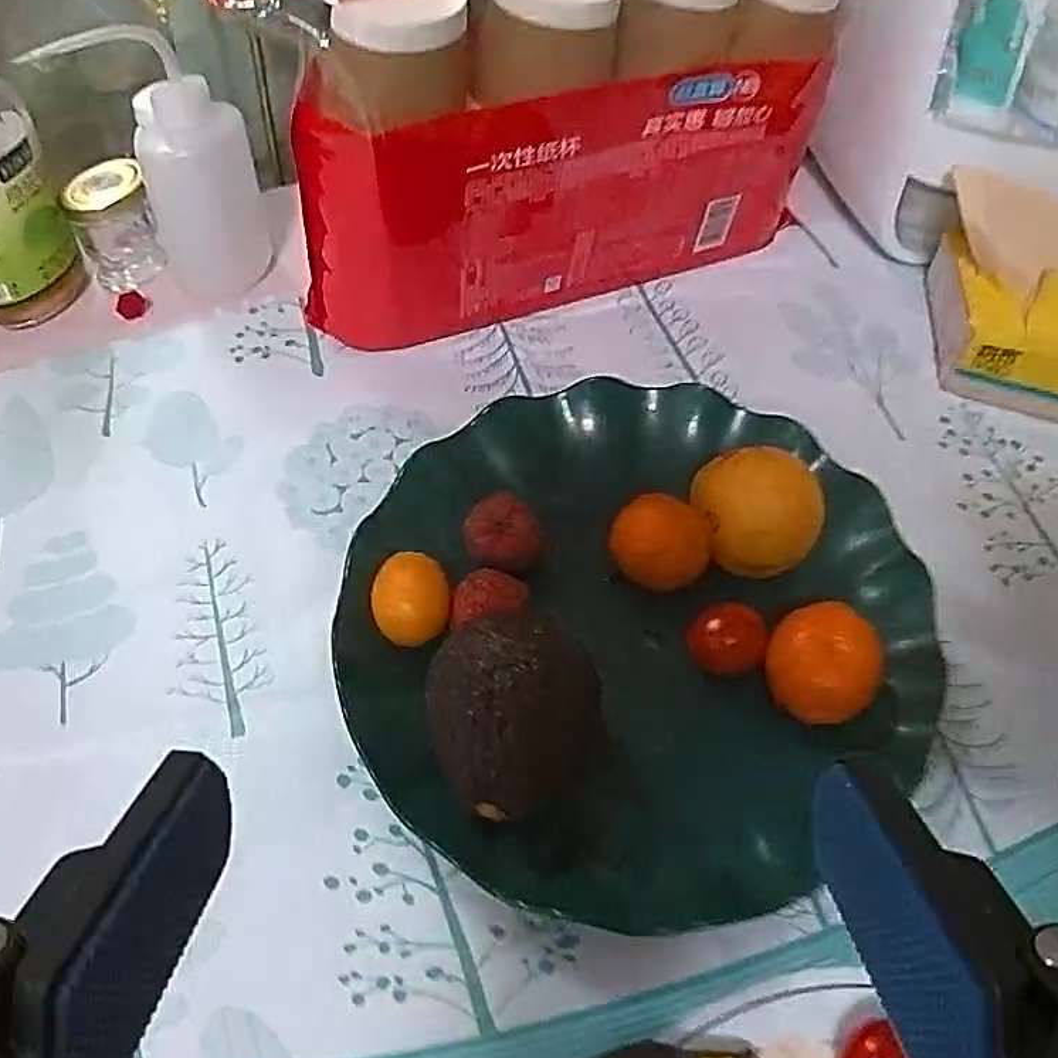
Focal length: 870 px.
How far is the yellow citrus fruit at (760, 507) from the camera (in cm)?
34.5
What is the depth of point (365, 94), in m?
0.304
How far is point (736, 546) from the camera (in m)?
0.339
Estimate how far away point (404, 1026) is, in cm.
26.6
